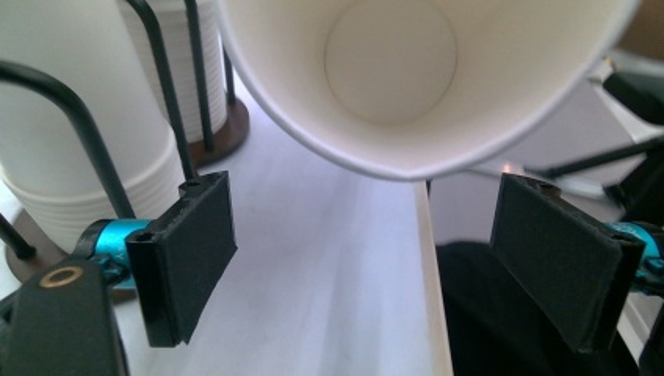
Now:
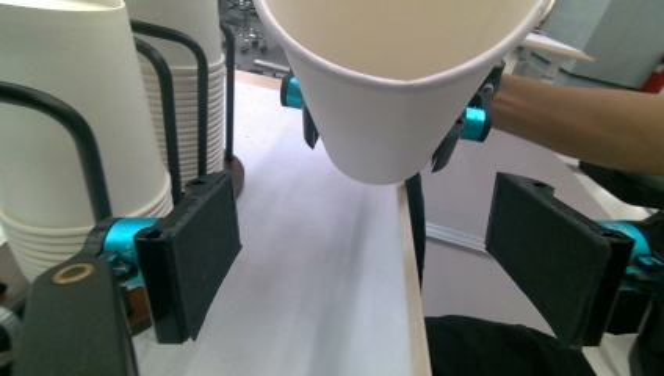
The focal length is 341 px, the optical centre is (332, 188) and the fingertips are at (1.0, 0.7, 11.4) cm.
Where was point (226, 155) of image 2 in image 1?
[228, 99]
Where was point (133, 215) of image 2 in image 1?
[140, 176]
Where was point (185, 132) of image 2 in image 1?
[182, 81]
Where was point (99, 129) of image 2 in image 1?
[90, 90]
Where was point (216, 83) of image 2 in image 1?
[209, 25]
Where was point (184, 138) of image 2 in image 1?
[181, 88]
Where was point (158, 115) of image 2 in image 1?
[151, 65]
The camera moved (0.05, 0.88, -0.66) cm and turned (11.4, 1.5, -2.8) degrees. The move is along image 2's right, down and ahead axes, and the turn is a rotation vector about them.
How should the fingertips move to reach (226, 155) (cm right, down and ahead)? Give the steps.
Match in image 1: (228, 99)
Lens distortion: small
Corrected for the turn = (228, 99) rotated by (-11.4, -1.5, 2.8) degrees = (224, 163)
Disparity in y = 163 - 155 = 8 px, too small to triangulate
Estimated depth ≈ 30.7 cm
Right of the camera = (x - centre x) × depth / focal length = (226 - 332) × 30.7 / 341 = -9.5 cm
Down from the camera = (y - centre y) × depth / focal length = (155 - 188) × 30.7 / 341 = -3.0 cm
Offset = (right, down, depth) - fingertips = (-9.5, -3.0, 30.7) - (1.0, 0.7, 11.4) = (-10.5, -3.7, 19.3) cm
Would the fingertips close on that exact spot? no
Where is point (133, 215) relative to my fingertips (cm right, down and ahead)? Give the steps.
Match in image 1: (140, 176)
Lens distortion: small
Corrected for the turn = (140, 176) rotated by (-11.4, -1.5, 2.8) degrees = (125, 235)
Disparity in y = 235 - 215 = 20 px
Pixels from centre = 235 - 188 = 47 px
Depth = (focal length × move down - pixels from centre × move ahead) / disparity = (341 × 0.88 - 47 × (-0.66)) / 20 = (300.08 - (-31.02)) / 20 = 331.1 / 20 = 16.6 cm
Right of the camera = (x - centre x) × depth / focal length = (133 - 332) × 16.6 / 341 = -9.7 cm
Down from the camera = (y - centre y) × depth / focal length = (215 - 188) × 16.6 / 341 = 1.3 cm
Offset = (right, down, depth) - fingertips = (-9.7, 1.3, 16.6) - (1.0, 0.7, 11.4) = (-10.7, 0.6, 5.2) cm
Would the fingertips close on that exact spot? no
